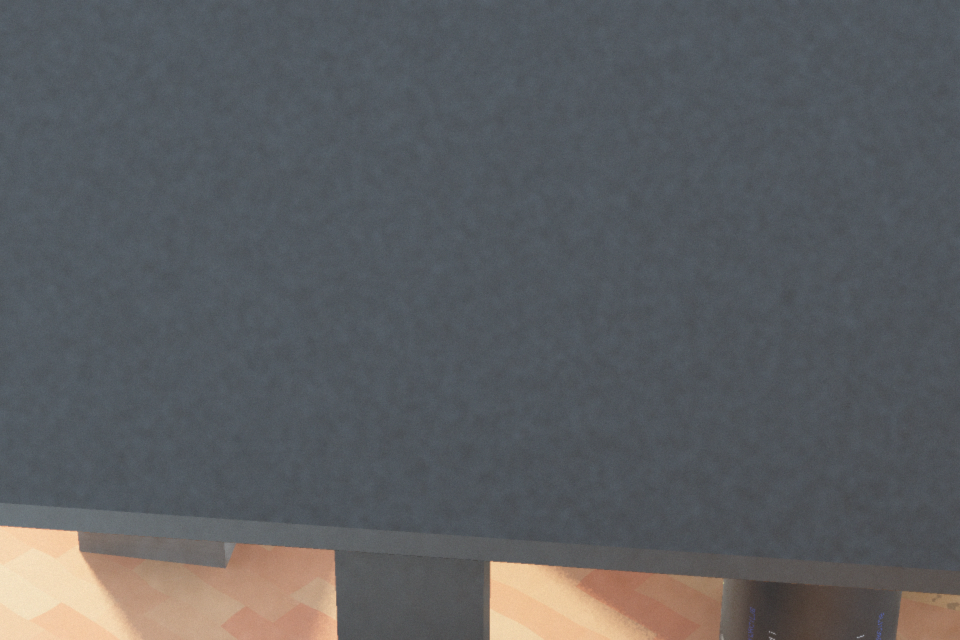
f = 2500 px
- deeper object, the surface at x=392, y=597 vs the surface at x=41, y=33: the surface at x=392, y=597
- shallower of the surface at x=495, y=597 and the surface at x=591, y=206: the surface at x=591, y=206
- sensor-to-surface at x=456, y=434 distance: 86.5 cm
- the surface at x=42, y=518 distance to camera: 90.7 cm
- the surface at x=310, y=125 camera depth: 80.4 cm
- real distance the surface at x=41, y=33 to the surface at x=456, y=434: 19.8 cm
